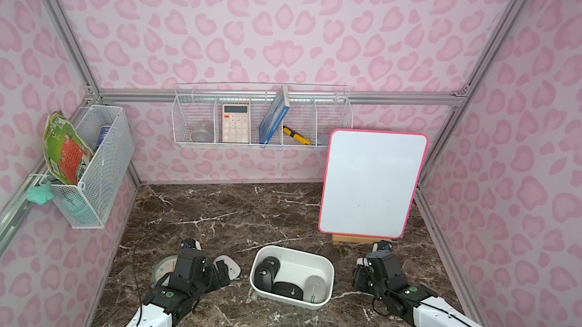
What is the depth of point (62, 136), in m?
0.742
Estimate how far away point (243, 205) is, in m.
1.155
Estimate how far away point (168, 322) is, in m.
0.559
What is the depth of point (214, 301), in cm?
91.3
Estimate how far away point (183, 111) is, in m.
0.994
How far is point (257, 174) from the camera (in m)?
1.254
